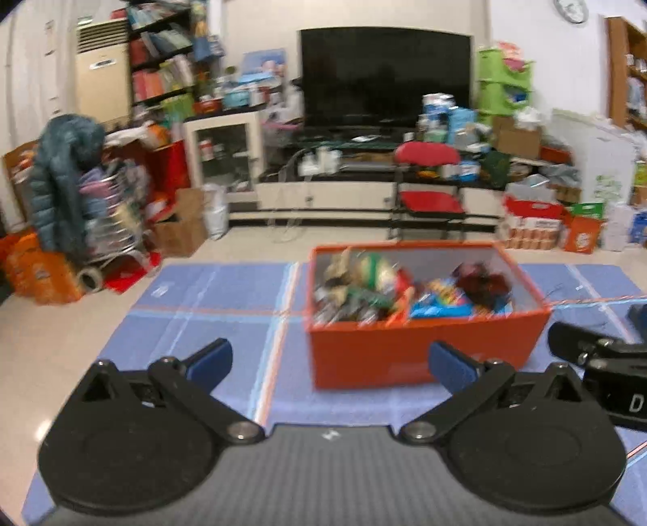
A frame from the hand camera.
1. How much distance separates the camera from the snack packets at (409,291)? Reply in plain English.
The snack packets at (409,291) has a depth from the camera of 35.3 cm.
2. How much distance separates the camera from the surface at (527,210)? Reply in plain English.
The surface at (527,210) has a depth from the camera of 131.2 cm.
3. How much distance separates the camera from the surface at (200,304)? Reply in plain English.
The surface at (200,304) has a depth from the camera of 48.4 cm.
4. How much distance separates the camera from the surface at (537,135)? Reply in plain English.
The surface at (537,135) has a depth from the camera of 134.4 cm.
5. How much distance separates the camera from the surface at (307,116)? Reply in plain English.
The surface at (307,116) has a depth from the camera of 165.2 cm.
